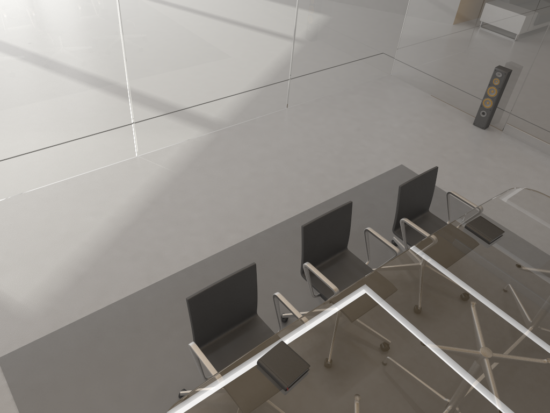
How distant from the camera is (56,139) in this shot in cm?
397

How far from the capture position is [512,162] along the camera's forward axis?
16.5ft

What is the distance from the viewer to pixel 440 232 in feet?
9.74

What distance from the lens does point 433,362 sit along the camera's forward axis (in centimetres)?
225

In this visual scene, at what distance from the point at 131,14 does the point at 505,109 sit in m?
4.13

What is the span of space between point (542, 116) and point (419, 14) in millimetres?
1926

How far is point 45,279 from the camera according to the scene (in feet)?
11.0

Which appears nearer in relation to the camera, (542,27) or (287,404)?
(287,404)

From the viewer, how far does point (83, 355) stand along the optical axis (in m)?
2.92

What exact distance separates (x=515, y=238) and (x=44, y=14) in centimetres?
354

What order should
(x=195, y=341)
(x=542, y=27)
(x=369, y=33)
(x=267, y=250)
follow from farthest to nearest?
(x=369, y=33) > (x=542, y=27) > (x=267, y=250) > (x=195, y=341)

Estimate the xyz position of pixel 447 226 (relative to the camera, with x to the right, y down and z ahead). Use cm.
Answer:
(109, 12, 302)

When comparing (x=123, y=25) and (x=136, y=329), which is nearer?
(x=136, y=329)

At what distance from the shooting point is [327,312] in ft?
7.95

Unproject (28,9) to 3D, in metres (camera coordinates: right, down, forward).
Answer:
(-1.72, -1.37, 3.32)

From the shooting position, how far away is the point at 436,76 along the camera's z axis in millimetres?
5972

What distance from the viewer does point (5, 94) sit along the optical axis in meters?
3.53

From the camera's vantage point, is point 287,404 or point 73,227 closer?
point 287,404

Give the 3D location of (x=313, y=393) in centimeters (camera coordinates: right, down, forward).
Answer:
(17, 82, 208)

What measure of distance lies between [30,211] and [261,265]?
1.95 m

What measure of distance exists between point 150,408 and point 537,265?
2393mm

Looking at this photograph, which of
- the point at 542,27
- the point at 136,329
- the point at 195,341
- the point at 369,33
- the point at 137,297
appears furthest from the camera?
the point at 369,33

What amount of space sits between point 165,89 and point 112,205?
46.3 inches
